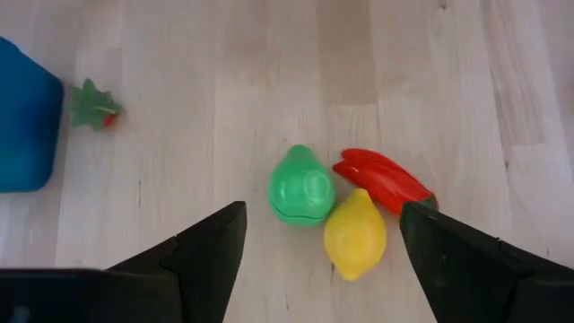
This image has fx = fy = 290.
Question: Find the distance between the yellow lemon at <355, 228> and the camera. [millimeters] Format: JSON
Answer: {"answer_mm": 186}

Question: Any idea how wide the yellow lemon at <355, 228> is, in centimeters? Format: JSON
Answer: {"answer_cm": 4.3}

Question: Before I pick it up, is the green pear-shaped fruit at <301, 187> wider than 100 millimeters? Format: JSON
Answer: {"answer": false}

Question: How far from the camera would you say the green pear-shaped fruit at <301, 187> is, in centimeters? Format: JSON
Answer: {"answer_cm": 18.7}

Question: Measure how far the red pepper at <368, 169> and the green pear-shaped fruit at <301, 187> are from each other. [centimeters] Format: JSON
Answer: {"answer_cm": 5.8}

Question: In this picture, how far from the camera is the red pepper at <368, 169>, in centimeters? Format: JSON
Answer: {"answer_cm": 21.4}

